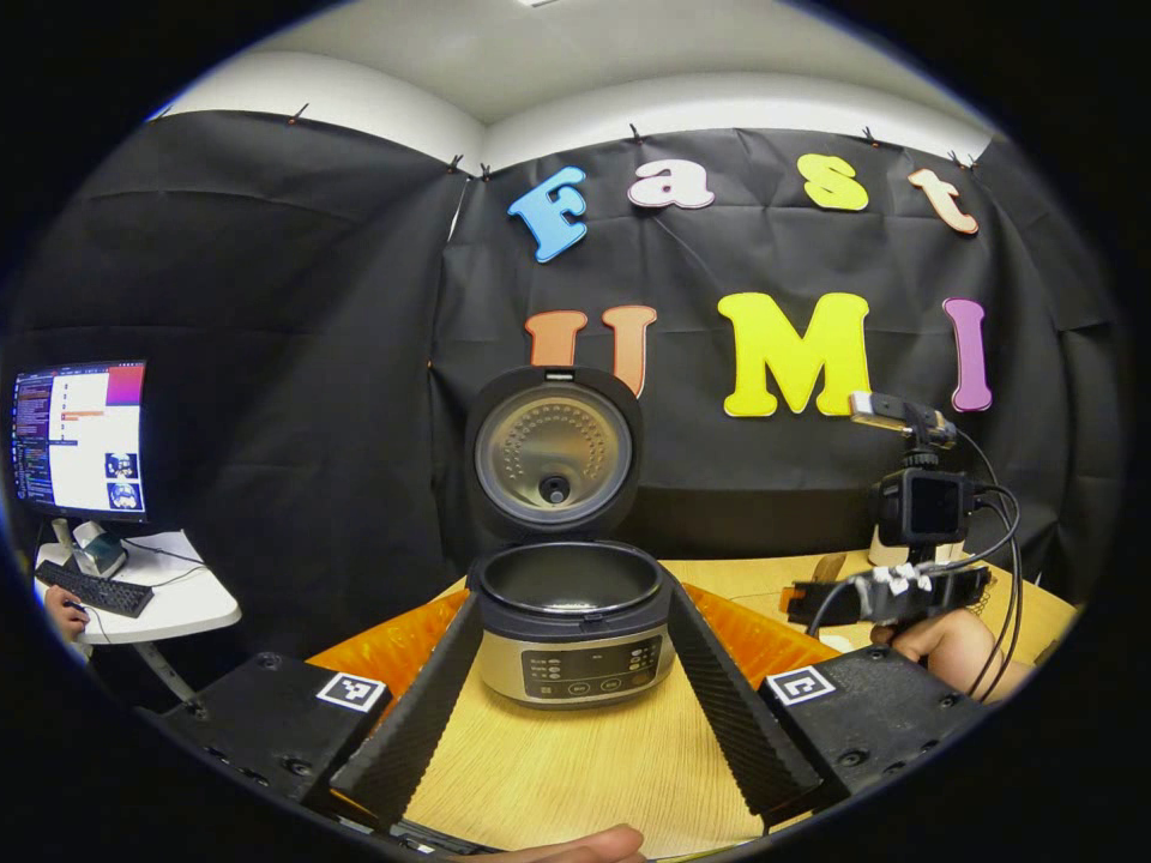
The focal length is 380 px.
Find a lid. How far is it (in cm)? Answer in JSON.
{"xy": [556, 421], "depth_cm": 44.3}
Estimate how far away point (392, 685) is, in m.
0.07
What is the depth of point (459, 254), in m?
0.95
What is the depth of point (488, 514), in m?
0.45
